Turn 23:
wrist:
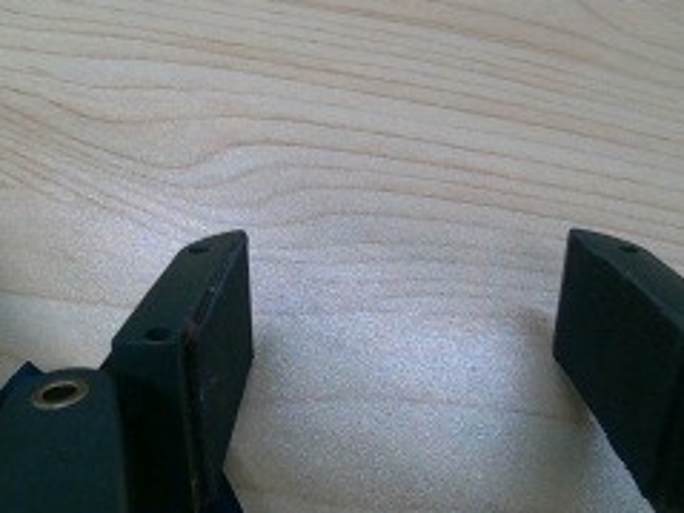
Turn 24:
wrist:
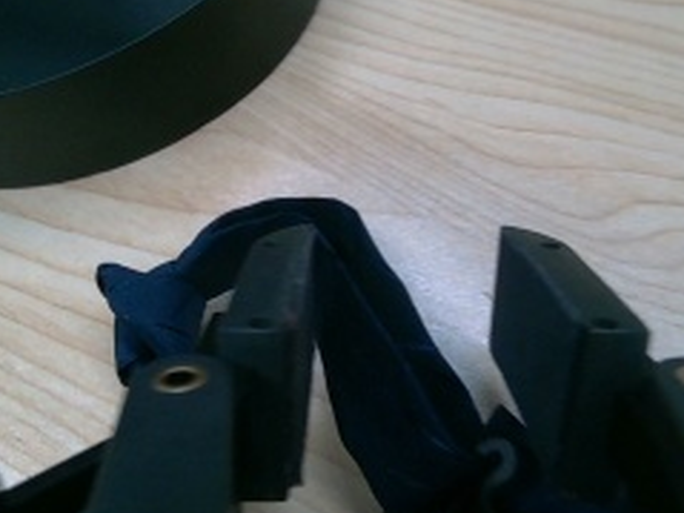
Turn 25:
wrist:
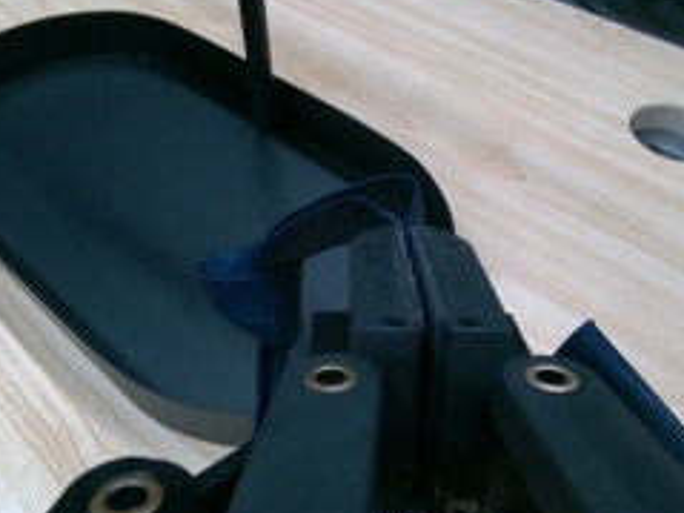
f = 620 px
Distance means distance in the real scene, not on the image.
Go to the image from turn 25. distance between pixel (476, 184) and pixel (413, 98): 8 centimetres
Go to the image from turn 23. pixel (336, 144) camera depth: 13 centimetres
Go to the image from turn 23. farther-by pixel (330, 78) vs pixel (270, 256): 2 centimetres
